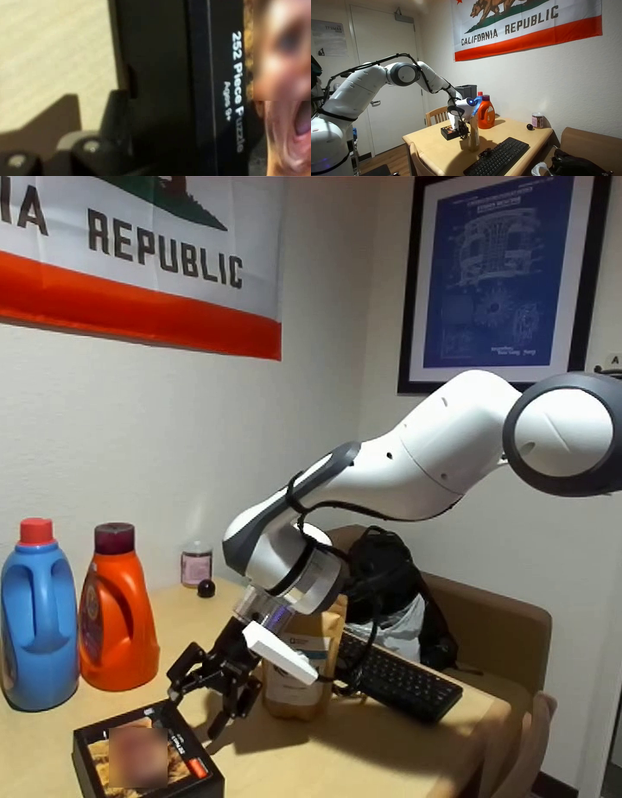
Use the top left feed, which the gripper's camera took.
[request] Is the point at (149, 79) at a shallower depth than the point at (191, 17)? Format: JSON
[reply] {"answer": false}
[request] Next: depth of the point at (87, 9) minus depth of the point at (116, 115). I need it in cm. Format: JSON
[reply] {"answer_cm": 4.3}
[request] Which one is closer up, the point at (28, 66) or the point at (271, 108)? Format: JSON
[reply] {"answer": "point at (28, 66)"}
